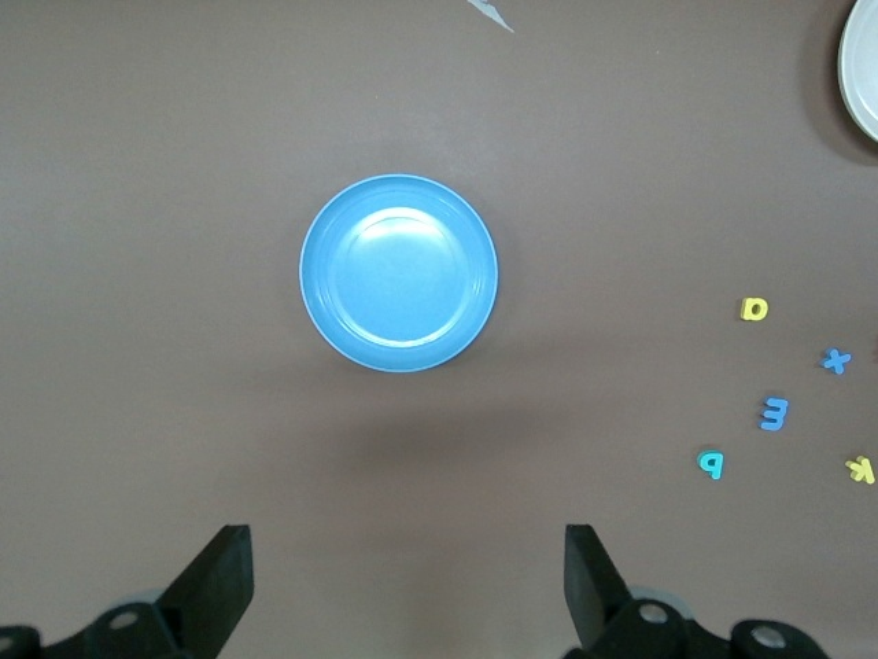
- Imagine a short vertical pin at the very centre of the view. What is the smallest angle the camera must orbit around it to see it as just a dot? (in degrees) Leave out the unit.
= 9
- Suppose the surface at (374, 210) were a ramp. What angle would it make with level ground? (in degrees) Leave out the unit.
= 7
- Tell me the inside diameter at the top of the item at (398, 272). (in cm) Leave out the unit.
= 18.6
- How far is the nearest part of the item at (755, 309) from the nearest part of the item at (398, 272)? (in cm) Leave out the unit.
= 26.6
